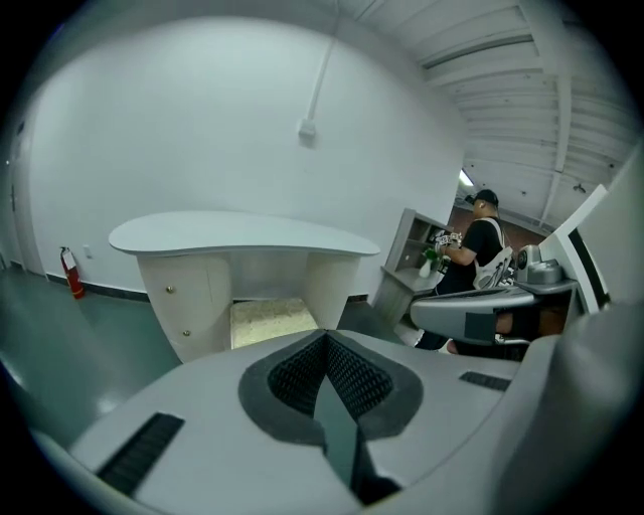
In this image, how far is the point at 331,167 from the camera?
1095mm

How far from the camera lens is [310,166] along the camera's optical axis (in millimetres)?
1042

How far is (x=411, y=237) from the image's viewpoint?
61.66 inches

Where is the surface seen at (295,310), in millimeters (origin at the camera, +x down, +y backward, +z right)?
(255, -683, -134)

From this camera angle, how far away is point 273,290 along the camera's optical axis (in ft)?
4.323

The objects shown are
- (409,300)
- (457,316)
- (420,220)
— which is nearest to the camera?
(457,316)

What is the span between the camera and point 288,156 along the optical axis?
0.962 m

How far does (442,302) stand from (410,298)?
4.344ft

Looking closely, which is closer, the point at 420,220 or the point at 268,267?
the point at 268,267

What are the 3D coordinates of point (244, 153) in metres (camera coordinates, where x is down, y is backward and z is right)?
(-0.705, -0.854, -0.547)

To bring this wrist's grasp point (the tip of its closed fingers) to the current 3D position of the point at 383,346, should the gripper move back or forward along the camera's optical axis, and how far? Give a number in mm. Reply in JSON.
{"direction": "back", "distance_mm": 28}

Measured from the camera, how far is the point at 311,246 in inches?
20.65

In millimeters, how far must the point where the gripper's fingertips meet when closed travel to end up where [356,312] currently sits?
1402

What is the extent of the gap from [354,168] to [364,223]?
51.0 centimetres

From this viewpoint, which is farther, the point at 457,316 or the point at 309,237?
the point at 309,237

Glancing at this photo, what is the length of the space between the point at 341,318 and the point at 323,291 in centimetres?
65.6

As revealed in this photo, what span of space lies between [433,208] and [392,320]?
148.3 cm

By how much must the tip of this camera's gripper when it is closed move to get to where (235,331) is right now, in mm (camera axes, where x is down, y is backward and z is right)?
(239, -396, -349)

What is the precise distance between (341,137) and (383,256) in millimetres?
1260

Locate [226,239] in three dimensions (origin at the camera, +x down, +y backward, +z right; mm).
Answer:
(-50, -418, -297)

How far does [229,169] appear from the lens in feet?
2.833

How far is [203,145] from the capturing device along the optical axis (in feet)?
2.389

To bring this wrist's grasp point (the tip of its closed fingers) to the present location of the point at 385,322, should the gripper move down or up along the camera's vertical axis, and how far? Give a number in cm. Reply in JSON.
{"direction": "down", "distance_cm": 58.2}

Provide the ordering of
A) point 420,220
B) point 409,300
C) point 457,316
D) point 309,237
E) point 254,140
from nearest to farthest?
point 457,316 < point 309,237 < point 254,140 < point 409,300 < point 420,220

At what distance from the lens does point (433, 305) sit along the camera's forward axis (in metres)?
0.097

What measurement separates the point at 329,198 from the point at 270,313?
3.152ft

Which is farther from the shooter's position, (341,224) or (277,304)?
(341,224)
